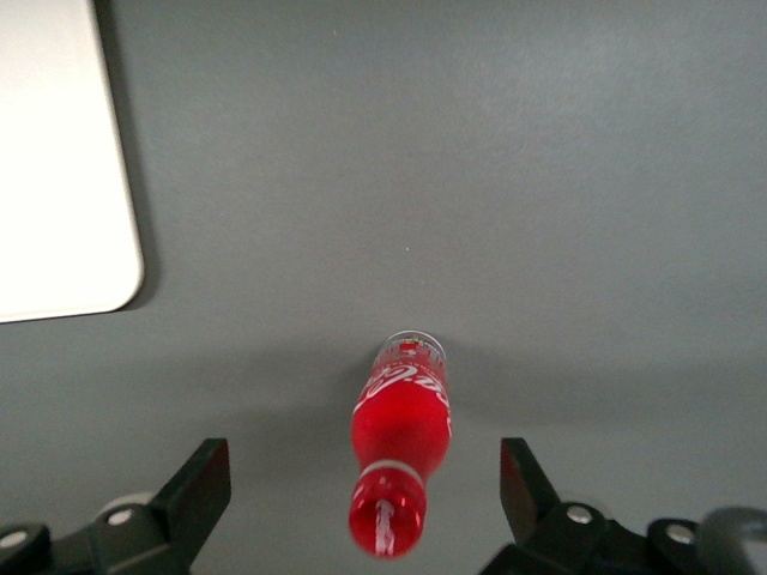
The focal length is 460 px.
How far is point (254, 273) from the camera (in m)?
0.33
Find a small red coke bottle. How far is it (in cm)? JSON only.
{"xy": [400, 419], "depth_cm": 20.0}
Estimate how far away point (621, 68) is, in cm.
29.5
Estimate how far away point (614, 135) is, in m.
0.30
